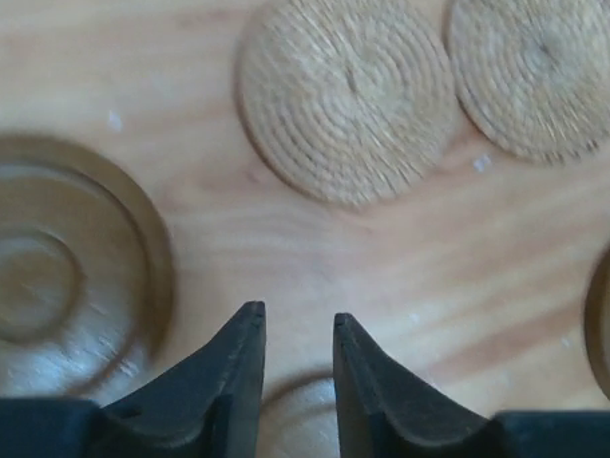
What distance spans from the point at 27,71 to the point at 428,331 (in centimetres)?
19.5

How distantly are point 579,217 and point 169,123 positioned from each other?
7.99 inches

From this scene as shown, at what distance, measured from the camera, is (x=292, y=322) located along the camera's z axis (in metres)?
0.217

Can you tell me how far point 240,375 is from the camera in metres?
0.092

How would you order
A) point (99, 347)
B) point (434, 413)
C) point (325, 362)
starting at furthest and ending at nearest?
point (325, 362) > point (99, 347) > point (434, 413)

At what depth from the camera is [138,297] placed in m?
0.196

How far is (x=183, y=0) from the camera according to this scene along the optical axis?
215 mm

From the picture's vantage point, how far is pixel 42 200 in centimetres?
18.7

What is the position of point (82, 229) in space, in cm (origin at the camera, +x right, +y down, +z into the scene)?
(-8.2, 0.0, 19.1)

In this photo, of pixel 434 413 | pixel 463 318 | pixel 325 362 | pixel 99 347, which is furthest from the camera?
pixel 463 318

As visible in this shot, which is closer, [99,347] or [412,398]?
[412,398]

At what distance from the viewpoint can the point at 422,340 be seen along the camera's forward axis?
23.3 cm

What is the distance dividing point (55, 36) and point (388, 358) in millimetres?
178

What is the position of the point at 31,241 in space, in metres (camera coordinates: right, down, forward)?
(-0.098, 0.005, 0.185)

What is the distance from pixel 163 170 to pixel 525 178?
169mm

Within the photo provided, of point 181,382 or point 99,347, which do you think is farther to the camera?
point 99,347

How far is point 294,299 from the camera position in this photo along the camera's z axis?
0.716 ft

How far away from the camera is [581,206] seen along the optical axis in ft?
0.865

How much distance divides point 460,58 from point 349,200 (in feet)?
0.287

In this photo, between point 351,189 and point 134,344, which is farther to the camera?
point 351,189

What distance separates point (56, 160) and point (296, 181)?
92 mm

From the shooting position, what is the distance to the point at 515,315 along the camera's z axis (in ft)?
0.814

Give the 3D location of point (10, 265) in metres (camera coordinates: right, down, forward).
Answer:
(-0.105, 0.013, 0.182)
